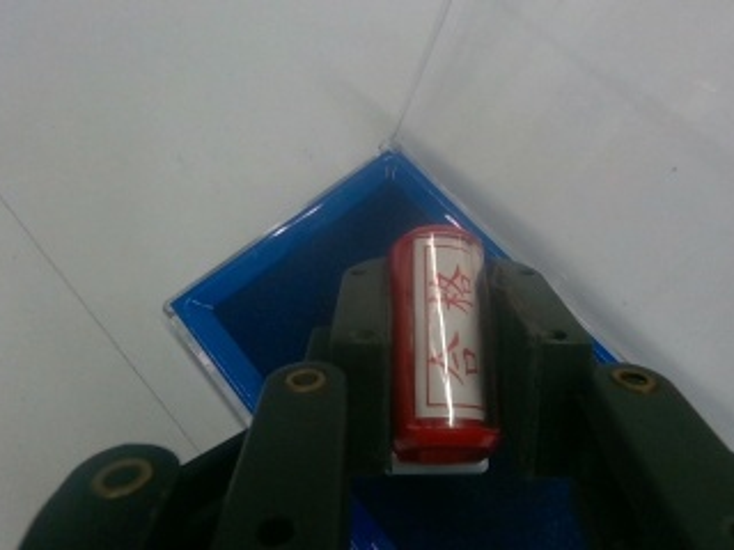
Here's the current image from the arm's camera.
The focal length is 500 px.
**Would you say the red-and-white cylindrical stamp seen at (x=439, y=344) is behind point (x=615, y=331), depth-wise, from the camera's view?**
no

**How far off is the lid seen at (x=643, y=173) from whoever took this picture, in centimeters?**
17 cm

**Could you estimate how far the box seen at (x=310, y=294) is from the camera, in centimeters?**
14 cm

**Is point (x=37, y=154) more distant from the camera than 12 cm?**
yes

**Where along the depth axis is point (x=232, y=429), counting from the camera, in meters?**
0.14 m

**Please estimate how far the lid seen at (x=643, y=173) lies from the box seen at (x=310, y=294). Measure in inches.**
5 in

